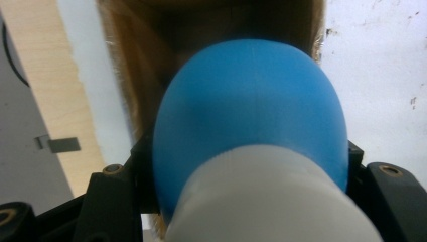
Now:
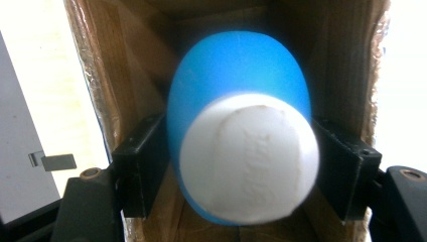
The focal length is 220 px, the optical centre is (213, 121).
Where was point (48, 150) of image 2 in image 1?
[54, 134]
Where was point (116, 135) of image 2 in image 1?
[134, 114]
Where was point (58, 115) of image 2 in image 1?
[63, 101]
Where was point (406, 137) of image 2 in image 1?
[370, 119]
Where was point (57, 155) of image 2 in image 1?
[62, 139]
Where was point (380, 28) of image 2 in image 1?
[316, 38]
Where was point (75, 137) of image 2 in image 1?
[78, 122]
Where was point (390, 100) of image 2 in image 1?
[357, 87]
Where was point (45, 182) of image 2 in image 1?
[52, 163]
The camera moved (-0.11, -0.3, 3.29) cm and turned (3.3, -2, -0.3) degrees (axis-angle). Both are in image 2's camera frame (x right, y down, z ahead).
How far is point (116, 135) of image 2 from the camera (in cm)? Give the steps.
Match in image 1: (134, 114)
Lens distortion: small
Corrected for the turn = (134, 114) rotated by (-3.3, 2, 0.3) degrees = (143, 126)
Parallax in x = 143 − 116 = 27 px
Pixels from centre = 143 − 213 = -70 px
Depth = (focal length × move right − pixels from centre × move ahead) ÷ parallax = (220 × (-0.11) − (-70) × 3.29) ÷ 27 = (-24.2 − (-230.3)) ÷ 27 = 206.1 ÷ 27 = 7.6 cm
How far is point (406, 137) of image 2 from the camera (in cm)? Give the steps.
Match in image 1: (370, 119)
Lens distortion: small
Corrected for the turn = (370, 119) rotated by (-3.3, 2, 0.3) degrees = (382, 133)
Parallax in x = 382 − 406 = -24 px
Pixels from centre = 382 − 213 = 169 px
Depth = (focal length × move right − pixels from centre × move ahead) ÷ parallax = (220 × (-0.11) − 169 × 3.29) ÷ (-24) = (-24.2 − 556.01) ÷ (-24) = -580.21 ÷ (-24) = 24.2 cm
